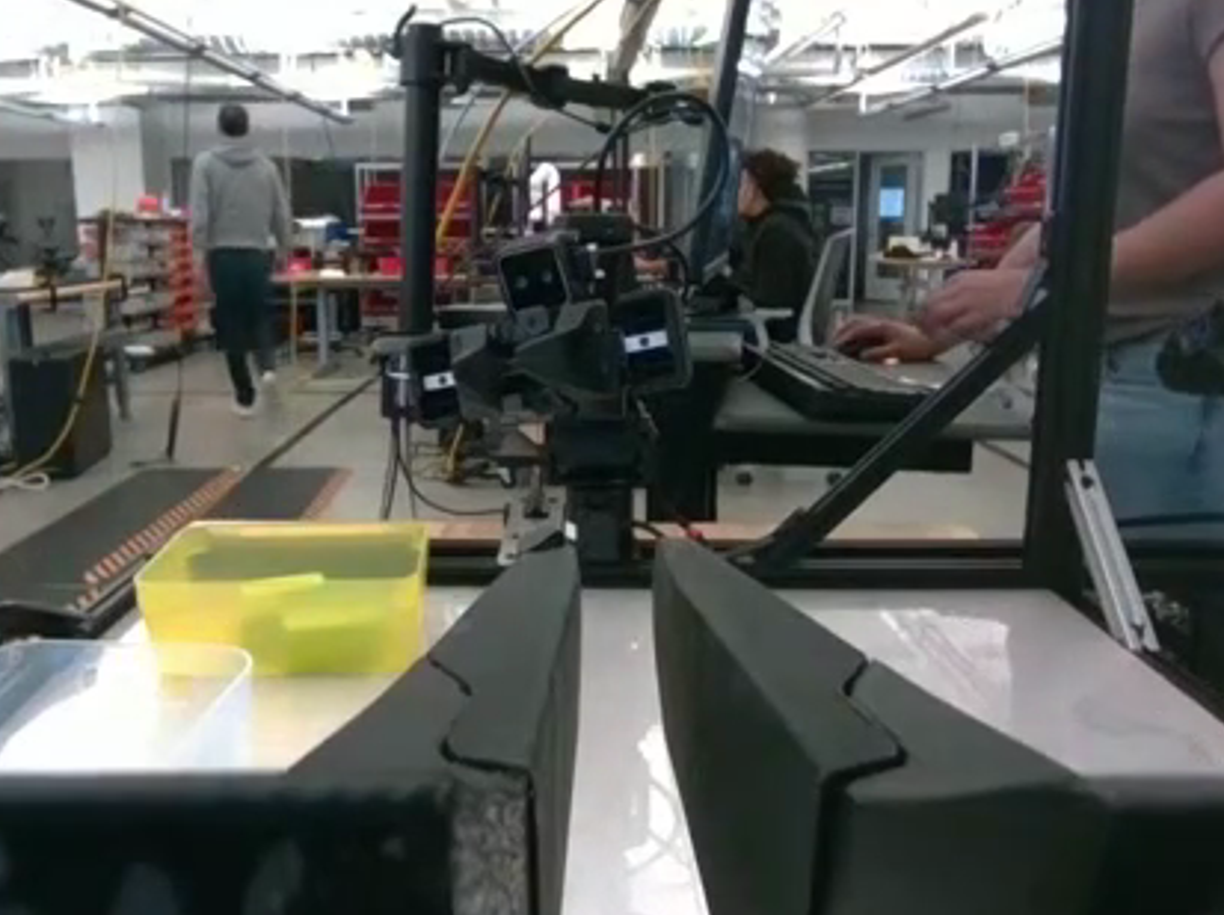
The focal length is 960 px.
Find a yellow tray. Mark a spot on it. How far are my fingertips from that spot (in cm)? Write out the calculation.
Where the fingertips would meet: pixel (622, 576), depth ≈ 11.0 cm
Yellow tray: pixel (336, 602), depth ≈ 61.3 cm
Ahead = object depth − fingertip depth = 61.3 − 11.0 = 50.3 cm
Right of the fingertips ≈ -13.6 cm
Down from the fingertips ≈ 10.5 cm
Straight-line distance = √(ahead² + right² + down²) = √(50.3² + (-13.6)² + 10.5²) = 53.2 cm
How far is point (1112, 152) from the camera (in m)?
0.659
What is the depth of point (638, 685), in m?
0.546
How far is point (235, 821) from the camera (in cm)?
3.5
